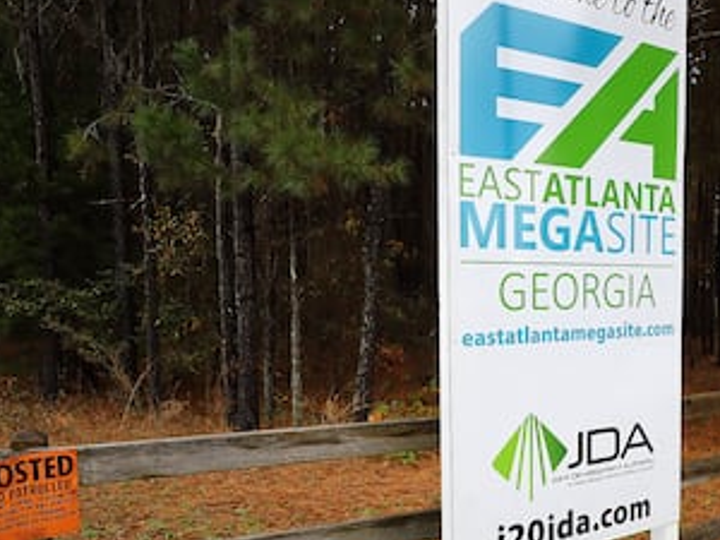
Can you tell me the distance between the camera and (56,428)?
1079 cm

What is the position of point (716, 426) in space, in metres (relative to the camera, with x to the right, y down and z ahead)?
(5.14, 2.24, 9.77)

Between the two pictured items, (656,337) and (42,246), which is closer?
(656,337)

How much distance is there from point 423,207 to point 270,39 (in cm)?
796

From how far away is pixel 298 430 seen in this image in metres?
2.95

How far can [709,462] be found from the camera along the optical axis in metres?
4.10

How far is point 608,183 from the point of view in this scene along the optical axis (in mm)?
3103

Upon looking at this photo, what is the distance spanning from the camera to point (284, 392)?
1405 centimetres

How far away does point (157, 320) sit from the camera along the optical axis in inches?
496

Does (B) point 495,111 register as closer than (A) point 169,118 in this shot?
Yes

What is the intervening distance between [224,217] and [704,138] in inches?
327

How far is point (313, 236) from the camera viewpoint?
14.3m

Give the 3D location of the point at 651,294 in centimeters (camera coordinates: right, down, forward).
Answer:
(138, 11, 329)

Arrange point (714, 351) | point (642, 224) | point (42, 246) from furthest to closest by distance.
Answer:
point (714, 351) > point (42, 246) > point (642, 224)

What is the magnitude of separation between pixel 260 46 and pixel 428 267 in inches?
335

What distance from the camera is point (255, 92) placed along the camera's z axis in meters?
8.35

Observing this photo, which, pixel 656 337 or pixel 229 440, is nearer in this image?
pixel 229 440

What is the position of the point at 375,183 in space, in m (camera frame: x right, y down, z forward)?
(0.21, -0.95, 8.40)

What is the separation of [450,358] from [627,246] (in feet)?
3.69

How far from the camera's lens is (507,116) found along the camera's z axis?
110 inches

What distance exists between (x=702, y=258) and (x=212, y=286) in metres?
14.2

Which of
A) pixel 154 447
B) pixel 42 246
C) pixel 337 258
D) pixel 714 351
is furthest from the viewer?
pixel 714 351

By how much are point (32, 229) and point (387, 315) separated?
6549mm
